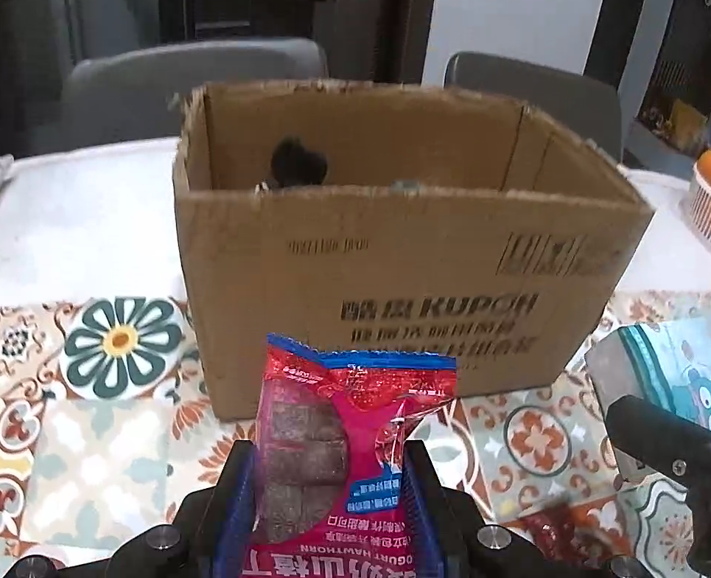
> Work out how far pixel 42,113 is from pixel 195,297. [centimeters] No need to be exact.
161 cm.
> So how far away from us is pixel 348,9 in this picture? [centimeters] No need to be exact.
133 cm.
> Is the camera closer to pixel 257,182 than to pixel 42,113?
Yes.
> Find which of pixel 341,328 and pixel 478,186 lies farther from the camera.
Pixel 478,186.
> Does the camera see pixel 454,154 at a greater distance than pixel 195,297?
Yes.
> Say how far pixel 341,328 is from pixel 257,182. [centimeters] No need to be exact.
14 cm.
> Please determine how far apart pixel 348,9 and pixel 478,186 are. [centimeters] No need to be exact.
132 cm.
